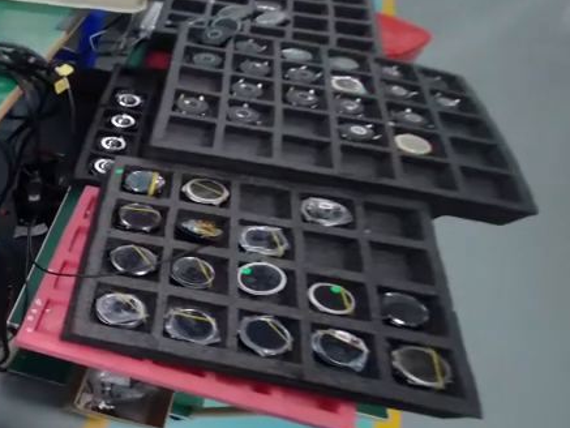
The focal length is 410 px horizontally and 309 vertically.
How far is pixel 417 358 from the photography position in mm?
536

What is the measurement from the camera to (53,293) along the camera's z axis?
0.434 meters

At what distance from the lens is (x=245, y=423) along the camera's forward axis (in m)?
0.979

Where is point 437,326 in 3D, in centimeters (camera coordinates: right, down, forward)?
(13.7, 15.2, 56.6)

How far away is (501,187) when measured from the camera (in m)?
0.786

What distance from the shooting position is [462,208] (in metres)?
0.722

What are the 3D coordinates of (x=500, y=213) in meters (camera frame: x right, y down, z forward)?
(0.213, 0.009, 0.738)

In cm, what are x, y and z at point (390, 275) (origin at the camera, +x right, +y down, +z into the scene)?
(10.4, 9.1, 60.1)

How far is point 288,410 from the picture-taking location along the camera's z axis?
492mm

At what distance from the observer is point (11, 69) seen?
13.28 inches

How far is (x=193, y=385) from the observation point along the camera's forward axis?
45.2 centimetres

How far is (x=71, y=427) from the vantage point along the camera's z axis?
75.3 cm
